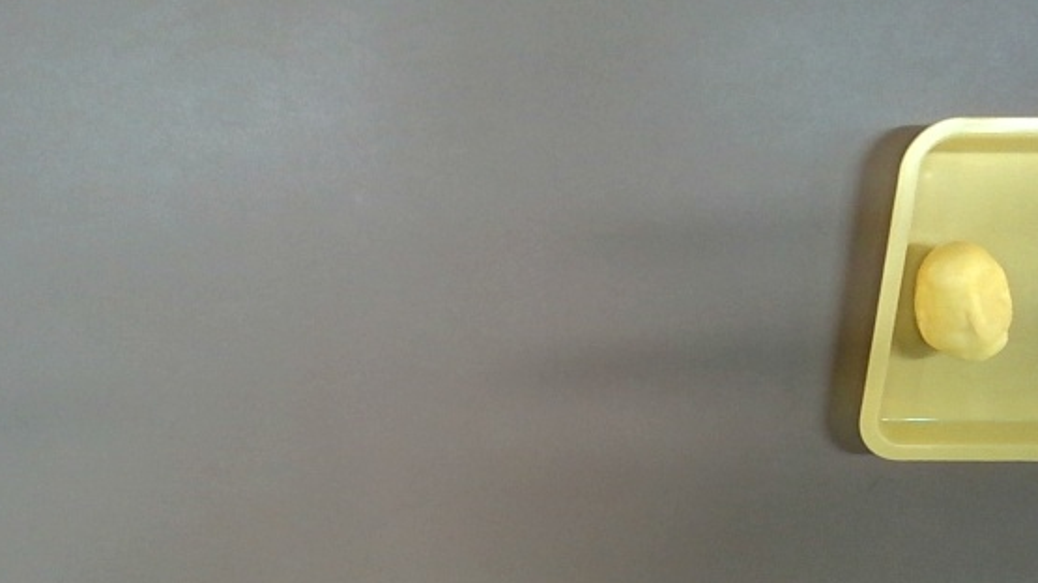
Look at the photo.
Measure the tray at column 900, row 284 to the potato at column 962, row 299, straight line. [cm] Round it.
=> Around 5 centimetres
